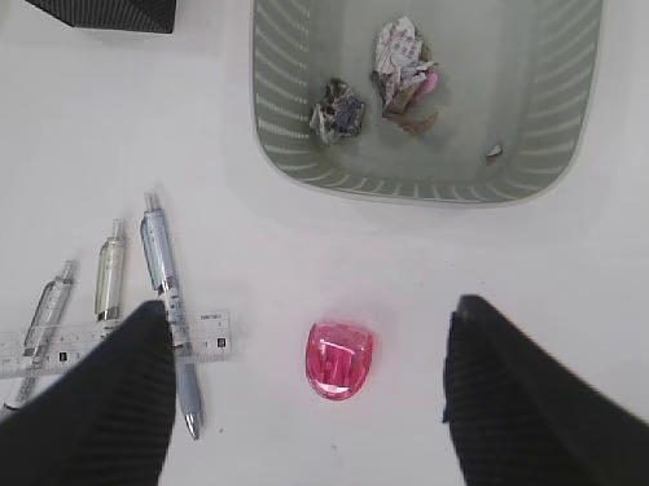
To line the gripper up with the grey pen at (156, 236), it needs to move 8.8 centimeters to the left.
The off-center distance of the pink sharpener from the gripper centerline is 2.2 centimeters to the right.
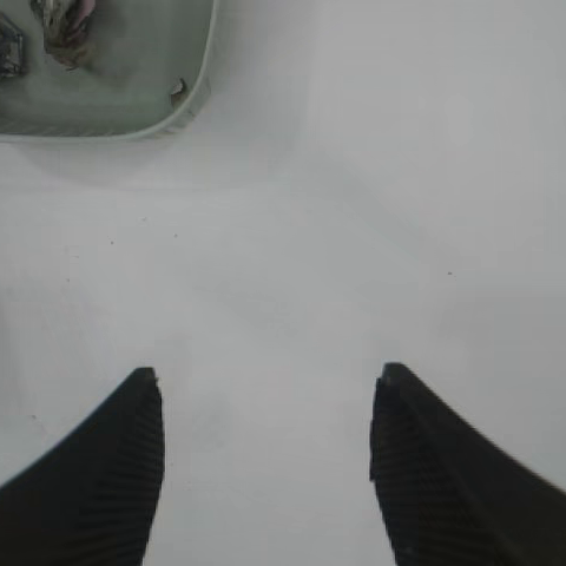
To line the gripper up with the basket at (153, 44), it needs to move 5.3 centimeters to the left.
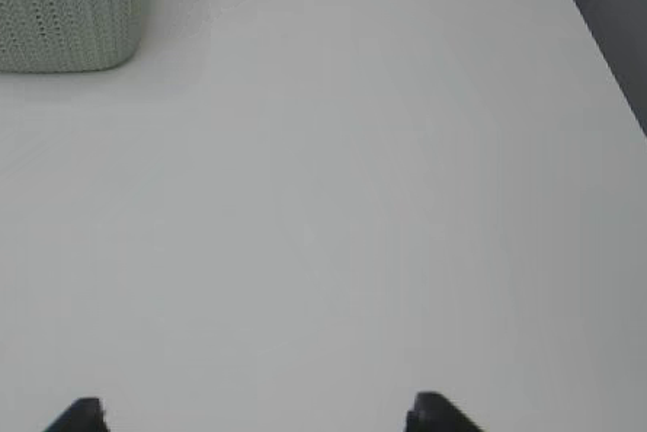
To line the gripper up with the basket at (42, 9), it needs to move 13.0 centimeters to the left.
